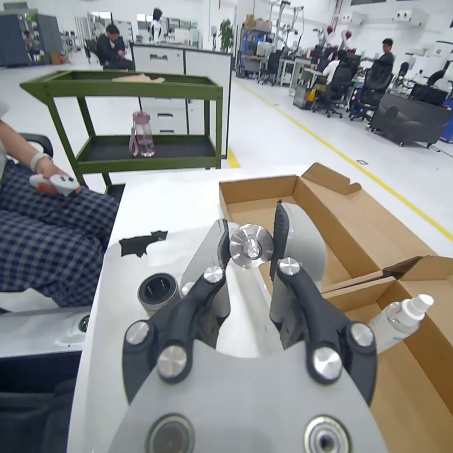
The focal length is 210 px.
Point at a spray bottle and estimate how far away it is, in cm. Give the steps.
Location: (399, 319)
Edges: (391, 303), (410, 334)
Span in pixels = sqrt((410 - 391)**2 + (334 - 303)**2) = 36 px
True span ~ 4.0 cm
Depth = focal length * true span / span in pixels = 210 * 4.0 / 36 = 23.3 cm
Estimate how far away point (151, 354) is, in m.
0.065
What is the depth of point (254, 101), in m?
4.184
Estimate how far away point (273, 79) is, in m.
5.689
